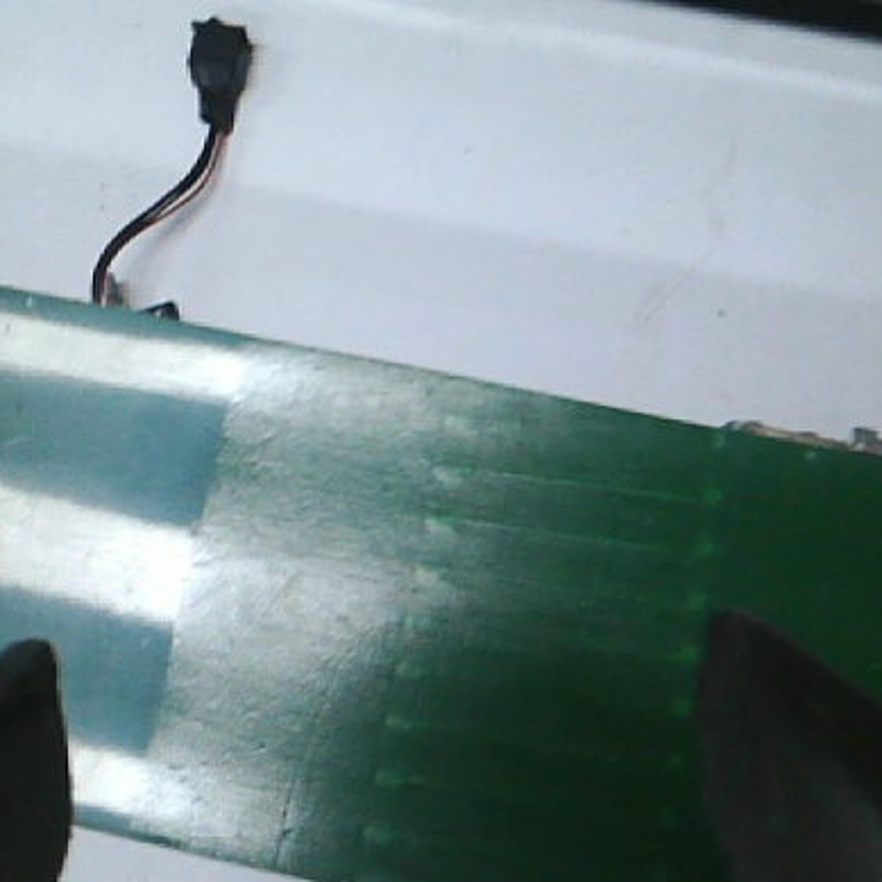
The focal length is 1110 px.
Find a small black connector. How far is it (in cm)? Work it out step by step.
Position in the image: (223, 48)
Endpoints: (210, 124), (225, 23)
Span in pixels = √((225 − 210)² + (124 − 23)²) = 102 px
True span ≈ 3.6 cm
Depth = focal length × true span / span in pixels = 1110 × 3.6 / 102 = 39.2 cm
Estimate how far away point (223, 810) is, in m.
0.29
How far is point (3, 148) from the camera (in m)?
0.41
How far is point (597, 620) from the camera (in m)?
0.30
